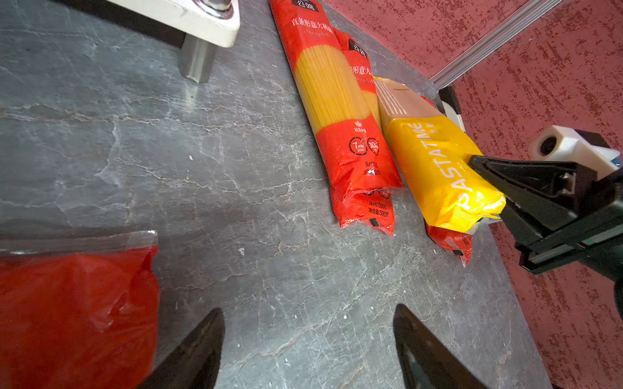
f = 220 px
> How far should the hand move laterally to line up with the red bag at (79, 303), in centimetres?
Approximately 9.7 centimetres left.
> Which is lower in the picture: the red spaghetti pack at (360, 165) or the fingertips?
In the picture, the fingertips appear lower than the red spaghetti pack at (360, 165).
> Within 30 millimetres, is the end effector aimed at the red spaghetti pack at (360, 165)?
nope
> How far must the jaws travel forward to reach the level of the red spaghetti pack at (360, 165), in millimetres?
That'd be 152 millimetres.
